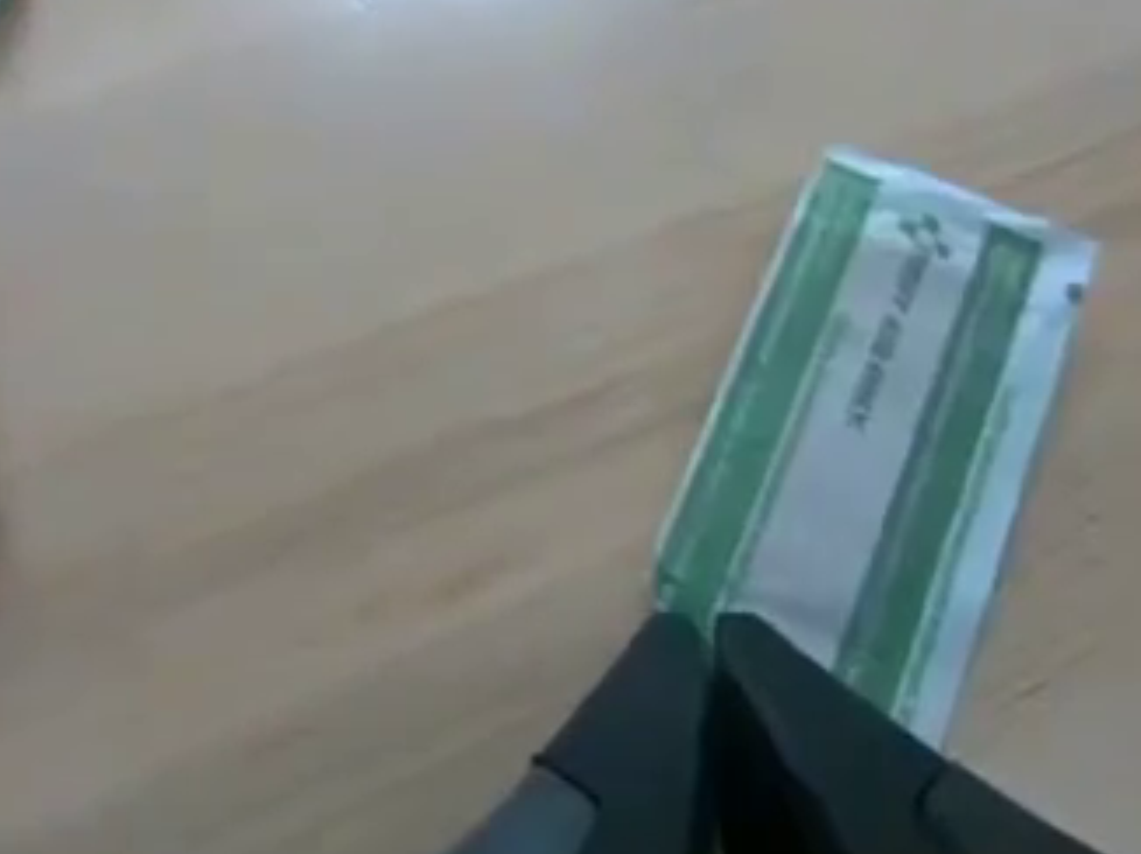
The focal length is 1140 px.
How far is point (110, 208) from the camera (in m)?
0.12
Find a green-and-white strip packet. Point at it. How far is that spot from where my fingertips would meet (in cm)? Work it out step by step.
Where the fingertips would meet: at (716, 683), depth ≈ 11.0 cm
Green-and-white strip packet: at (838, 523), depth ≈ 10.5 cm
Forward = object depth - fingertip depth = 10.5 - 11.0 = -0.5 cm
Right of the fingertips ≈ 1.1 cm
Down from the fingertips ≈ -1.6 cm
Straight-line distance = √(forward² + right² + down²) = √((-0.5)² + 1.1² + (-1.6)²) = 2.0 cm
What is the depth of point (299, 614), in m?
0.10
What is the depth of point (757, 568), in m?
0.10
